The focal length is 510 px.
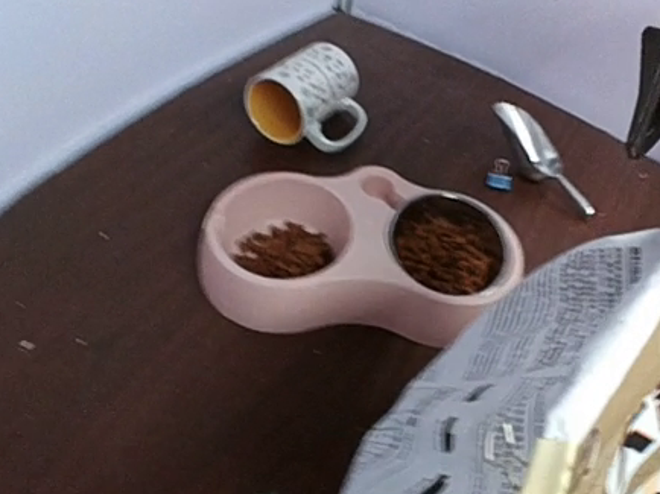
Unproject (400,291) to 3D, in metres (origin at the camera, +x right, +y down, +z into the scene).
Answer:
(0.059, 0.037, 0.422)

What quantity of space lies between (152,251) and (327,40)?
0.495 meters

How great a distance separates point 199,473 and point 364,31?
746 mm

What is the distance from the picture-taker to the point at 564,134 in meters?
0.688

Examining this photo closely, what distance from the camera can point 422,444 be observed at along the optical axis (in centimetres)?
23.0

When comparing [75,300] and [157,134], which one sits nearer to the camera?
[75,300]

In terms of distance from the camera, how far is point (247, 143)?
60.5 cm

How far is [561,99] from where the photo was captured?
0.781 m

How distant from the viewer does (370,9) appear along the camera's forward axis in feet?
2.972

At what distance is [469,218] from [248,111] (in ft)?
0.952

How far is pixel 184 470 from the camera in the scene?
1.162ft

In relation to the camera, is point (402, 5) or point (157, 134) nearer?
point (157, 134)

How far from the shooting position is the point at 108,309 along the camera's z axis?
0.440 metres

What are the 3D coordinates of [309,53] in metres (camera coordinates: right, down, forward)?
(-0.028, -0.231, 0.588)

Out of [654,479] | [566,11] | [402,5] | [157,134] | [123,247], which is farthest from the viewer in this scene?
[402,5]

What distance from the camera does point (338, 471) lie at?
36.3 cm

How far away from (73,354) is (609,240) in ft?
1.379

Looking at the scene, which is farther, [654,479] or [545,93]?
[545,93]

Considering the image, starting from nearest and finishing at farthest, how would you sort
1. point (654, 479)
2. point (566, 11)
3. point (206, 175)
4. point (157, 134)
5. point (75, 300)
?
point (654, 479), point (75, 300), point (206, 175), point (157, 134), point (566, 11)

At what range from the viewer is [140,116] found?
63.1 centimetres

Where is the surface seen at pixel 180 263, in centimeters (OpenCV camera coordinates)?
(-14.4, 1.6, 48.0)

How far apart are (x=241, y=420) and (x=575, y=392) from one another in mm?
300

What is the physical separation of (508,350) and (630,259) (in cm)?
8.1
